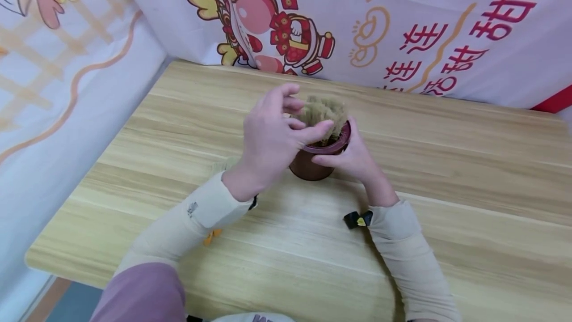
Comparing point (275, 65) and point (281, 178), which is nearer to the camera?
point (281, 178)

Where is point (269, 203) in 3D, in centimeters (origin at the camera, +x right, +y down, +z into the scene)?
(-4.2, 9.5, 42.8)

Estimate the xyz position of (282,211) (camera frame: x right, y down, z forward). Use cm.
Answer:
(-1.5, 10.9, 41.6)

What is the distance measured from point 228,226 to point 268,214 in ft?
0.25

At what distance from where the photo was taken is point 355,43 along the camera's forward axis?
45.1 centimetres

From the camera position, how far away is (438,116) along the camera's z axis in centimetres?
51.2

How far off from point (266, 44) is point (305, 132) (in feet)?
1.29

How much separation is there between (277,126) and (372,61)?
0.38 m

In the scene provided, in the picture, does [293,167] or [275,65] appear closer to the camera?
[293,167]

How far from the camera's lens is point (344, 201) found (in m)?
0.43

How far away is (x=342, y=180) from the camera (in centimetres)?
44.7

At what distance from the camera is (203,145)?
485mm

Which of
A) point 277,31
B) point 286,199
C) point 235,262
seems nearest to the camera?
point 235,262

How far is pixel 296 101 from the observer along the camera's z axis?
26.6 centimetres

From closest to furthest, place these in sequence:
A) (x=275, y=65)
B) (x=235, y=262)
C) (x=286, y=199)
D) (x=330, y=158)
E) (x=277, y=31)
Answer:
(x=330, y=158) < (x=235, y=262) < (x=286, y=199) < (x=277, y=31) < (x=275, y=65)

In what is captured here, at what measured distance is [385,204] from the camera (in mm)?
326

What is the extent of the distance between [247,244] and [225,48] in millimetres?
562

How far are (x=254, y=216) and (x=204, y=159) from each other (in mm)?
175

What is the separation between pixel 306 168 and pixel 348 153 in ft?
0.38

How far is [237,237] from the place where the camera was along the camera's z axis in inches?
15.40

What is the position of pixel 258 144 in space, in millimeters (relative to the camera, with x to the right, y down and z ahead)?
(-33, -18, 219)

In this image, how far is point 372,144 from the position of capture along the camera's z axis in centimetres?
47.6
